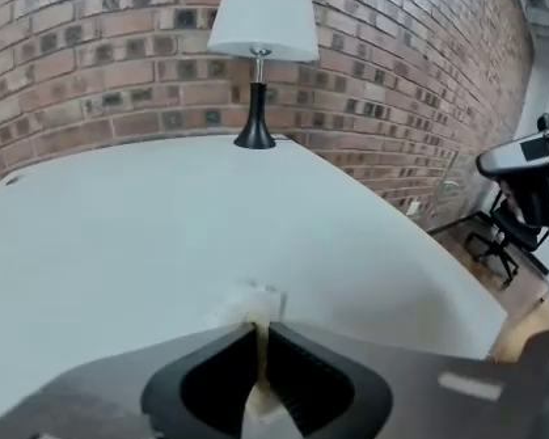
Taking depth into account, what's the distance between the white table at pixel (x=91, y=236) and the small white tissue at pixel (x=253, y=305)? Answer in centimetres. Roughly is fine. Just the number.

18

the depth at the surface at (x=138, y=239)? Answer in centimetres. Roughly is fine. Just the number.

16

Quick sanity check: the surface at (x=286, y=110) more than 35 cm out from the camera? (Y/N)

Y

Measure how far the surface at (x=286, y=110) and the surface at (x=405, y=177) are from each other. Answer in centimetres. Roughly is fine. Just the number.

76

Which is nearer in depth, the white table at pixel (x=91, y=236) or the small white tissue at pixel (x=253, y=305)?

small white tissue

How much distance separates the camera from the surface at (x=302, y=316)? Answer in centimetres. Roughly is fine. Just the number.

13

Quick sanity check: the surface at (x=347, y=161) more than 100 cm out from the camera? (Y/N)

N

